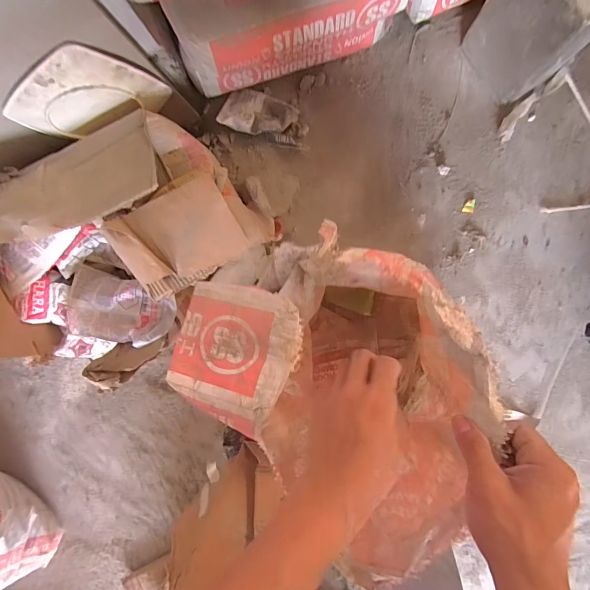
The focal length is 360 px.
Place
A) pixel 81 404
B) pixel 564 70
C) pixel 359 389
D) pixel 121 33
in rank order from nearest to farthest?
1. pixel 359 389
2. pixel 121 33
3. pixel 564 70
4. pixel 81 404

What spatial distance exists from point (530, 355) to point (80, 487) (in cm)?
104.1

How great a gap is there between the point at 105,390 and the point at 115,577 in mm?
567

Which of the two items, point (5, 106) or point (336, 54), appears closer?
point (5, 106)

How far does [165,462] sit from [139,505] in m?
0.135

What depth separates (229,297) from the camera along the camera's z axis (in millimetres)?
388

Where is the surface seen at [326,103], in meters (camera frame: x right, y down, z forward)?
(0.063, -0.383, 0.728)

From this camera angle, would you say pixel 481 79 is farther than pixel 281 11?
Yes

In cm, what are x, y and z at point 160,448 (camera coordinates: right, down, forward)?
(-31.5, 36.0, 85.3)

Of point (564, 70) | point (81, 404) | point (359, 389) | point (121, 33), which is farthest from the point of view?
point (81, 404)

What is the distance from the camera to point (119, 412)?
0.854m

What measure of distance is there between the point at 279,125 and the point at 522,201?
0.499 metres

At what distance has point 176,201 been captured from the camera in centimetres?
60.5

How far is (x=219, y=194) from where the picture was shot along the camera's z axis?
2.059 feet

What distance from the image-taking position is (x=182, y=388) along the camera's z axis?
0.378m

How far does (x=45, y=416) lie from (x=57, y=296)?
0.364m

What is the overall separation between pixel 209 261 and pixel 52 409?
24.35 inches

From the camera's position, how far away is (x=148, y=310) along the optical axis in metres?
0.704

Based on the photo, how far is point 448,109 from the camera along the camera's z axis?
0.713 metres

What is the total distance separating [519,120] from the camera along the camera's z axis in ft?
2.310

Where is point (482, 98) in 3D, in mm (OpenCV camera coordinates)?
(363, -380, 706)

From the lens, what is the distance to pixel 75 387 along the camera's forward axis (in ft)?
2.853

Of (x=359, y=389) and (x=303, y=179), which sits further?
(x=303, y=179)
